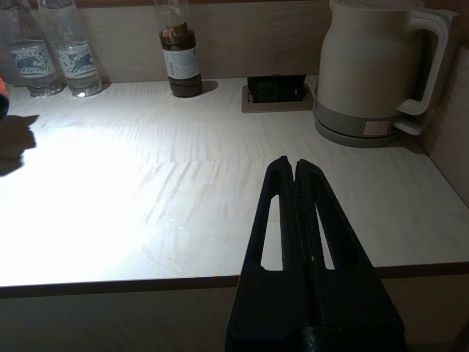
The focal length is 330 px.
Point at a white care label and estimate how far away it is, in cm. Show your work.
Location: (181, 62)
Endpoints: (166, 65), (197, 60)
Size in pixels = sqrt((197 - 166)**2 + (65 - 60)**2) = 31 px
Real size ~ 6.0 cm
Distance = focal length * real size / size in pixels = 330 * 6.0 / 31 = 63.9 cm
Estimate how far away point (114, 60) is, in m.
0.69
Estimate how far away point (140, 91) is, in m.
0.69
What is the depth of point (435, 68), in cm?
39.3
